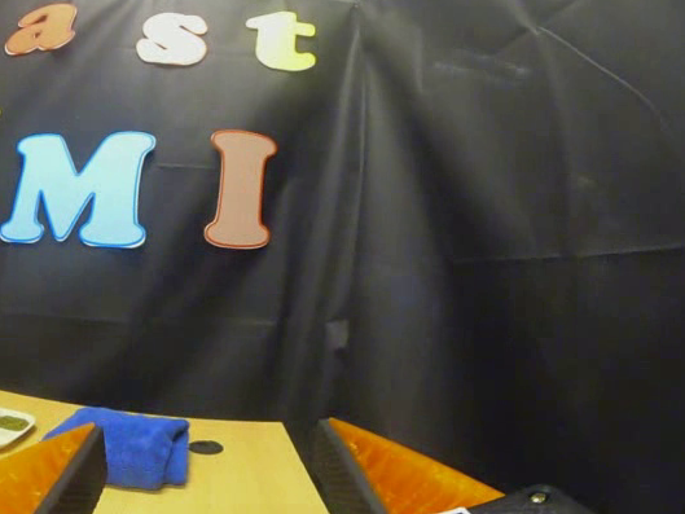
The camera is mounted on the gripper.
**Distance of point 121,345 from the lens? Tell me briefly.**
Close to 570 millimetres.

**Find the depth of point 319,357. Tell me briefly.**
About 656 millimetres.

**the depth at point 405,45? Tell me briefly.**
628 millimetres or so.

**Okay, point 237,237 versus point 556,301: which one's closer to the camera? Tell me briefly.**
Point 556,301.

**How far away does point 323,150 sit from the point where this was shot? Answer in a sentence.**
The camera is 666 millimetres from point 323,150.

